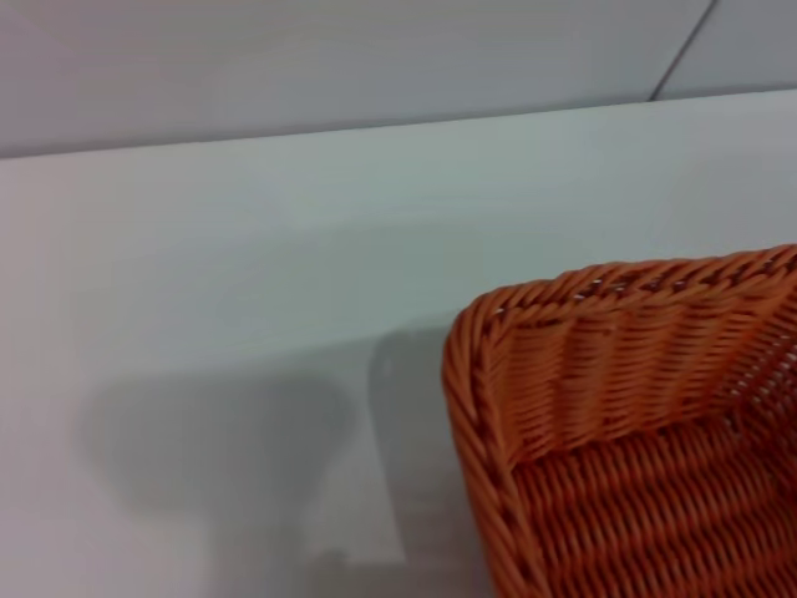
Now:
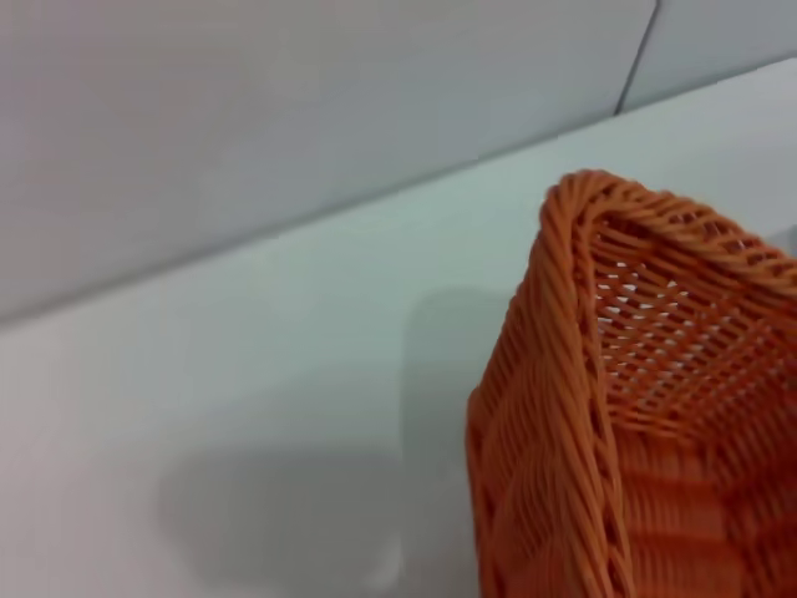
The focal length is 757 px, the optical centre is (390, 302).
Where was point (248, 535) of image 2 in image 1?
[200, 426]
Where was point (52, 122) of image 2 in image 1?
out of view
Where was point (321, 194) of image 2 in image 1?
[342, 111]
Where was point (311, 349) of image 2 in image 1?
[301, 261]
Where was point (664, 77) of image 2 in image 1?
[706, 75]
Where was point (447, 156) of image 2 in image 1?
[476, 102]
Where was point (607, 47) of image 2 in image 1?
[660, 28]
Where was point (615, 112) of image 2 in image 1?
[650, 98]
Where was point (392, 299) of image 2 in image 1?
[392, 231]
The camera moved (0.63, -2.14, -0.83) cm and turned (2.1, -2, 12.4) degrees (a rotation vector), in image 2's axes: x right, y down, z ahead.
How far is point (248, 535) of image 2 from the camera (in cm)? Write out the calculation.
In image 1: (200, 426)
Lens distortion: small
Corrected for the turn = (200, 426) rotated by (-2.1, 2, -12.4) degrees = (260, 489)
Parallax in y = 489 - 535 = -46 px
Pixels from centre = 489 - 302 = 187 px
Depth = (focal length * move down - pixels from centre * move ahead) / parallax = (757 * (-2.14) - 187 * (-0.83)) / (-46) = (-1619.98 - (-155.21)) / (-46) = -1464.77 / (-46) = 31.8 cm
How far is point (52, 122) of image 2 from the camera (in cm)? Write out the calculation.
In image 1: out of view, so can't triangulate
Estimated depth: about 30.3 cm
